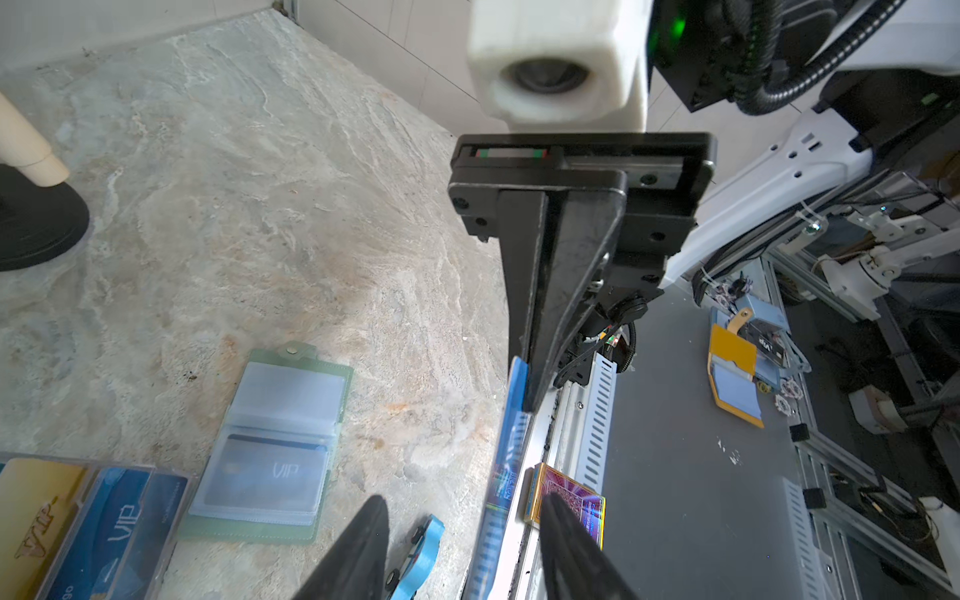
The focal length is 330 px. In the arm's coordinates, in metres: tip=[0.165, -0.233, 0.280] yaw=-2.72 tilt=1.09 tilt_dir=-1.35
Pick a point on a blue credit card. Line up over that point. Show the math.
Blue credit card: at (91, 563)
Spot straight below the gripper: (354, 547)
Gap right in the picture ~ -0.171 m
Gap up in the picture ~ -0.010 m
Picture right, in the arm's axes = (cos(yaw), sin(yaw)) = (cos(-2.72), sin(-2.72)) = (-0.912, -0.409)
Picture up, in the arm's axes = (-sin(yaw), cos(yaw)) = (0.409, -0.912)
Move = gap right * picture right + gap up * picture up = -0.171 * (-0.912, -0.409) + (-0.010) * (0.409, -0.912) = (0.152, 0.079) m
Target = tip + move = (0.165, -0.233) + (0.152, 0.079) = (0.317, -0.154) m
Length of the move = sqrt(0.152**2 + 0.079**2) = 0.171 m
Lined up already (within 0.02 m)? 0.171 >= 0.02, so no
